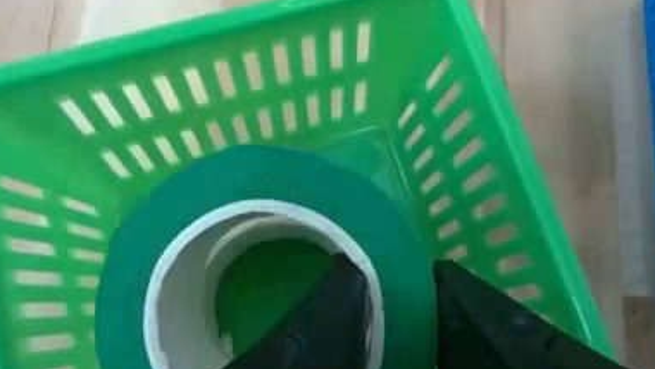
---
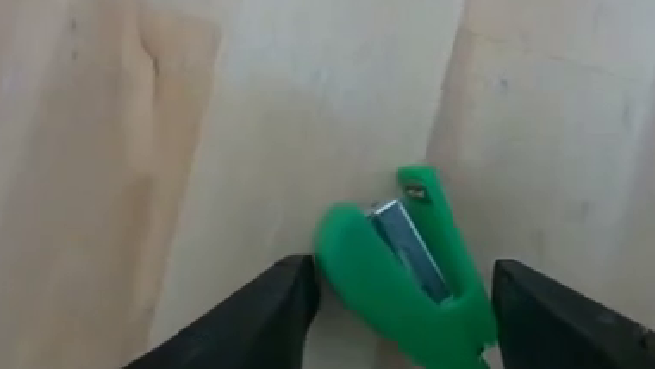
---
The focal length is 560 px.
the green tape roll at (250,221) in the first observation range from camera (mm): 108
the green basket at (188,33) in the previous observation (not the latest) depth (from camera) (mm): 115
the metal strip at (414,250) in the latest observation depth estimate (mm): 104
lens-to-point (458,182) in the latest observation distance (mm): 125
